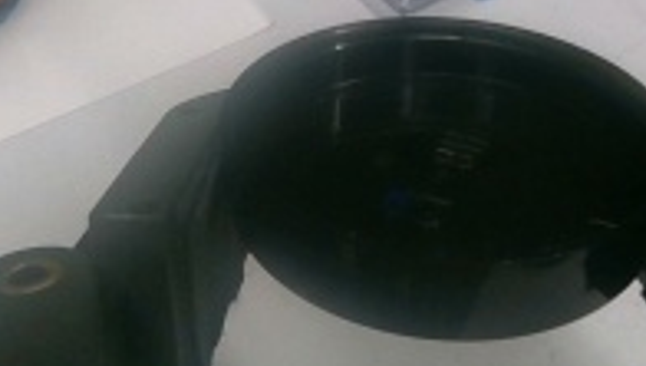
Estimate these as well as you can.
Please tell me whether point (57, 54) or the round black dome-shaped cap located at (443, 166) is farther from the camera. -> point (57, 54)
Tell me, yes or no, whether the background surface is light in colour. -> Yes, the background surface is a pale white or grey.
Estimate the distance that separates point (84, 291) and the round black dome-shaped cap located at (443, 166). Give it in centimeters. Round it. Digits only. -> 4
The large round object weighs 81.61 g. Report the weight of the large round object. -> The large round object weighs 81.61 g.
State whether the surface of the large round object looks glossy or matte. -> It looks glossy, with light reflecting off it.
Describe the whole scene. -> A large, round, shiny black object fills much of the view above a pale surface. Dark, angular parts, probably belonging to the gripper, come in from the left, and one of them has a round hole or fastener. The picture is rather blurry.
